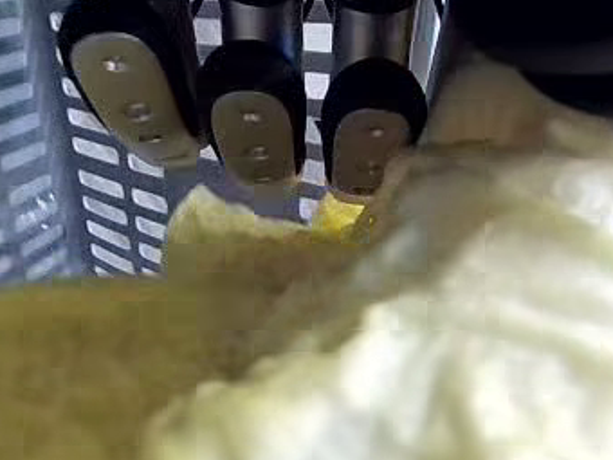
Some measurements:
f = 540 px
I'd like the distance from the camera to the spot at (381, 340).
71 mm.
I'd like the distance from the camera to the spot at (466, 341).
70 mm.
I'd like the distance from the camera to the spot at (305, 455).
68 mm.
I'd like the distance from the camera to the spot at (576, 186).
76 mm.
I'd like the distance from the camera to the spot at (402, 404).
68 mm.
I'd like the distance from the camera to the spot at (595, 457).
63 mm.
